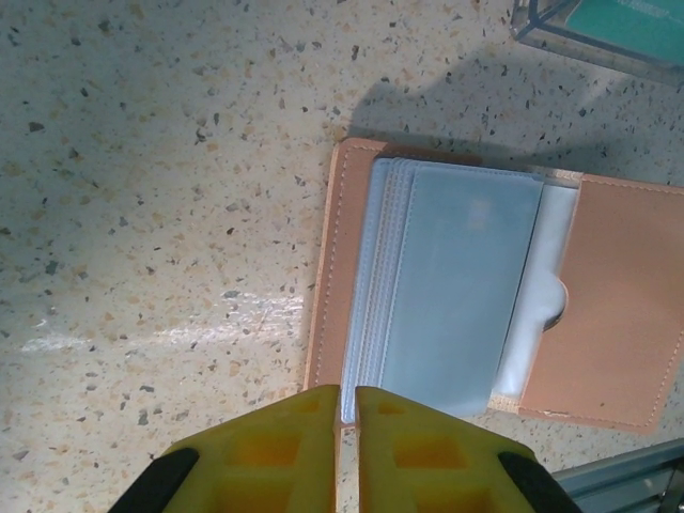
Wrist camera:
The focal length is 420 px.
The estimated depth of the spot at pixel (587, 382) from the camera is 173 mm.
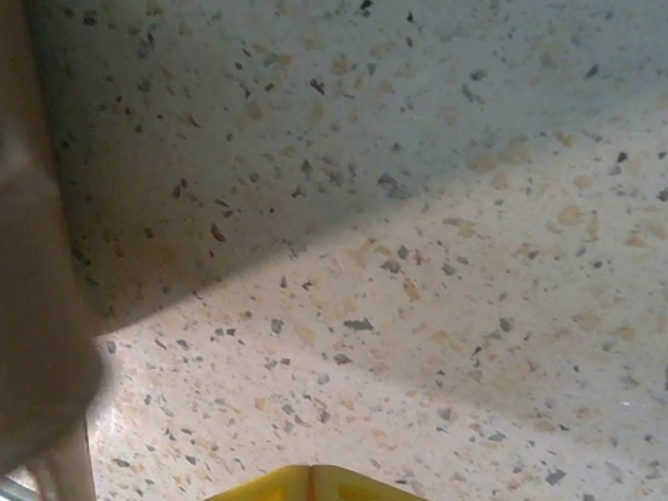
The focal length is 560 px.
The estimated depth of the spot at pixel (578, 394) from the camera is 102 mm.
